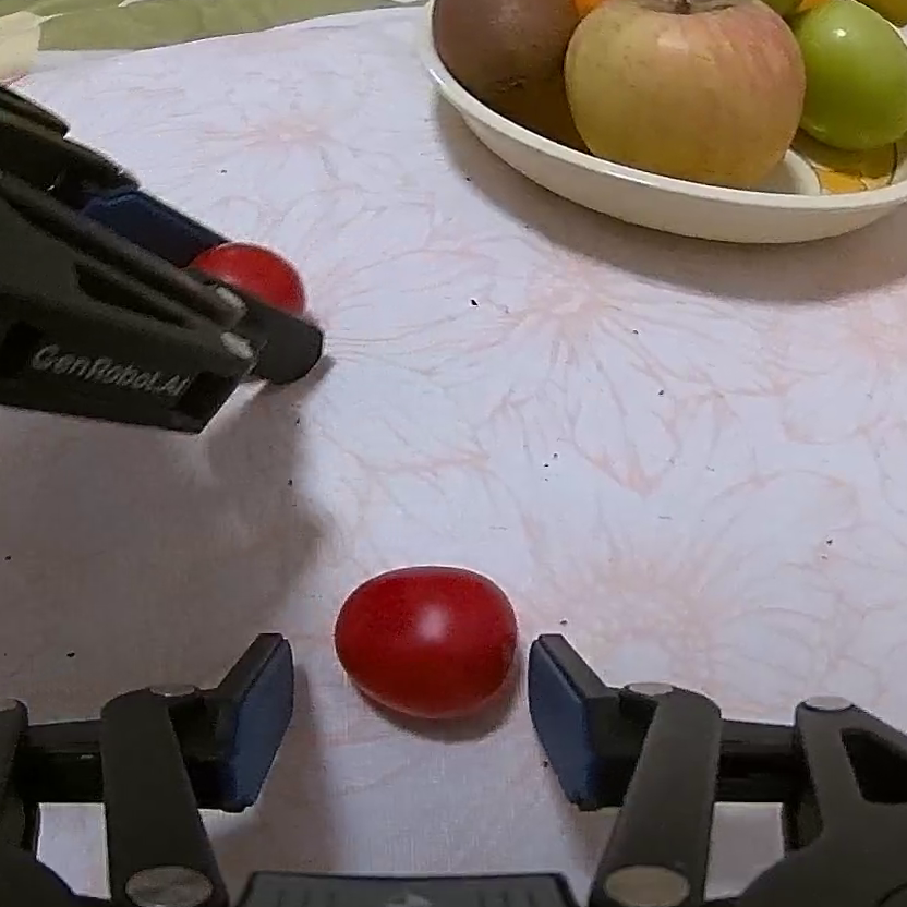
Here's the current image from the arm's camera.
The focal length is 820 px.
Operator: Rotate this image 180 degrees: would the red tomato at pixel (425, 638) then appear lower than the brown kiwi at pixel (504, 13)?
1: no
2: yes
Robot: 1: no
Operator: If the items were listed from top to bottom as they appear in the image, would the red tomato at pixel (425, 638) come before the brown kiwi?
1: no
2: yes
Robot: 1: no
